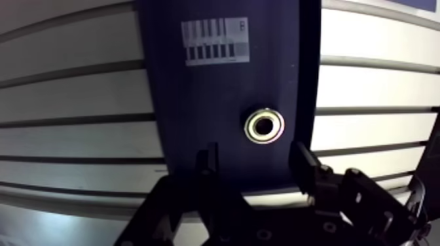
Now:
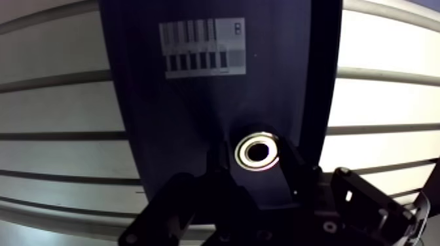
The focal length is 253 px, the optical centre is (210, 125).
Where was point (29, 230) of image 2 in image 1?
[48, 216]
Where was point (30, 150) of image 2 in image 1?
[59, 134]
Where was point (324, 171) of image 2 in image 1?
[319, 149]
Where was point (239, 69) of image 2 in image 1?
[244, 57]
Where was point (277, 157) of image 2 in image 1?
[279, 131]
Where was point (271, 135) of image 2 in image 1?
[273, 111]
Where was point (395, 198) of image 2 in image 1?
[389, 180]
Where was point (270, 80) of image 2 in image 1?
[268, 67]
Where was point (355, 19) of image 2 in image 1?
[337, 17]
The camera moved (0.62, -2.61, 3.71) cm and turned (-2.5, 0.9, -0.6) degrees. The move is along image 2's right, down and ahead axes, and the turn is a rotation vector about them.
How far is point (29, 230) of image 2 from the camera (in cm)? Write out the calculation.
In image 1: (48, 216)
Lens distortion: too large to triangulate
Depth ≈ 24.9 cm
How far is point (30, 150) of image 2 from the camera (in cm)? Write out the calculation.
In image 1: (59, 134)
Lens distortion: too large to triangulate
Depth ≈ 19.4 cm
